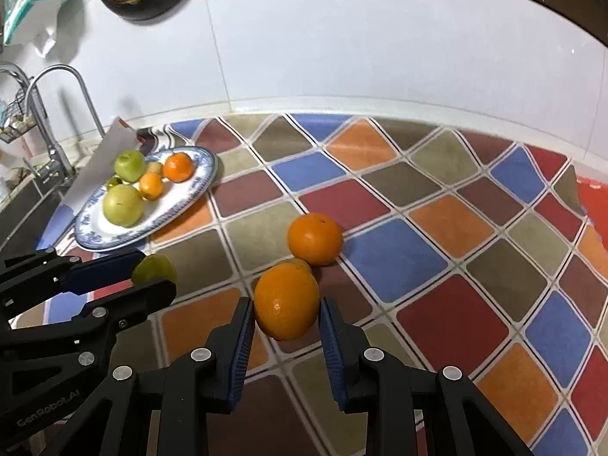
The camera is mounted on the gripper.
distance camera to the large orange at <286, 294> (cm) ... 11
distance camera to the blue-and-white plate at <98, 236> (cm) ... 26
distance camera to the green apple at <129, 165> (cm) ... 33
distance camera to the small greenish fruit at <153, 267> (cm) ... 14
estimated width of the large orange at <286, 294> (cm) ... 3
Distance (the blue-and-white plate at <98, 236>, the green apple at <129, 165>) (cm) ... 12
